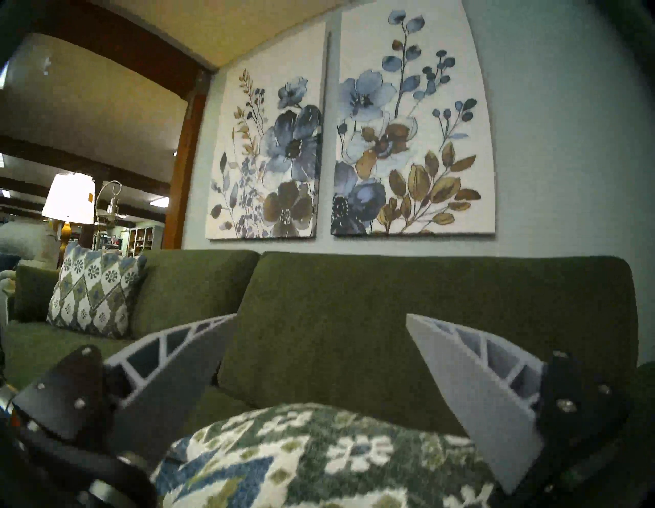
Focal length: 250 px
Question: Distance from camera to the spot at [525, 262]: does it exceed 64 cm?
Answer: Nope.

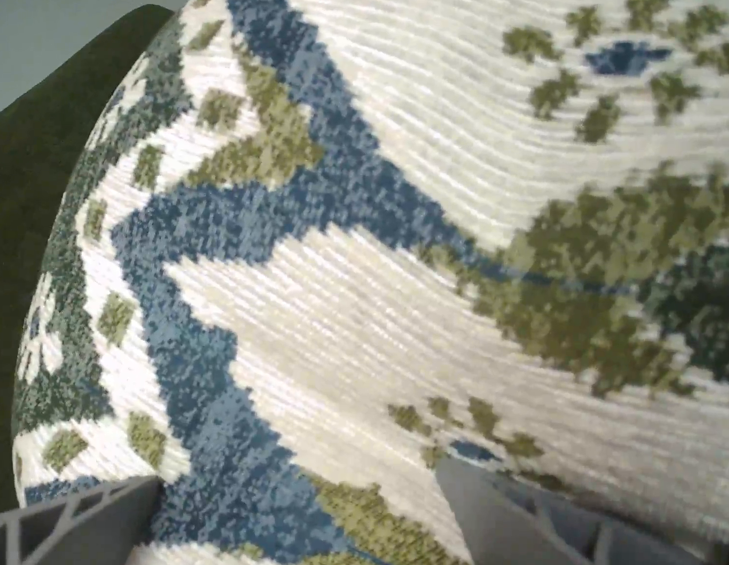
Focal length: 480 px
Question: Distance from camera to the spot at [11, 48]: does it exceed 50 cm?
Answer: Yep.

